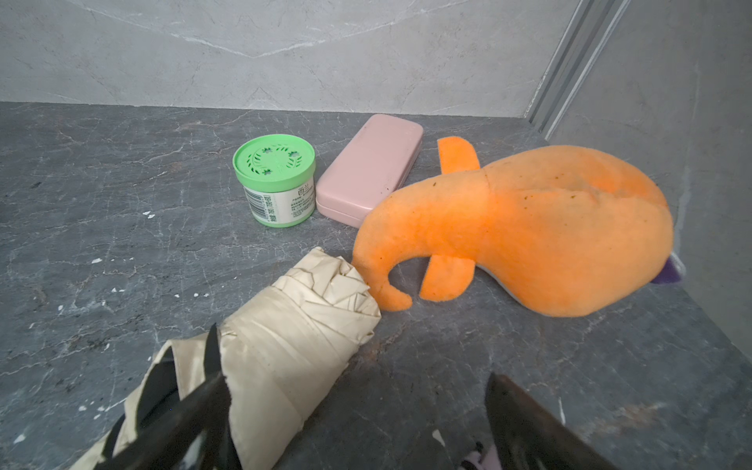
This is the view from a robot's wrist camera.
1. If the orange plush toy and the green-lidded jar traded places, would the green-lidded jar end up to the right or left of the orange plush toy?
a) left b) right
b
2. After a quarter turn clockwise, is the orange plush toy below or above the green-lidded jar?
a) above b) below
b
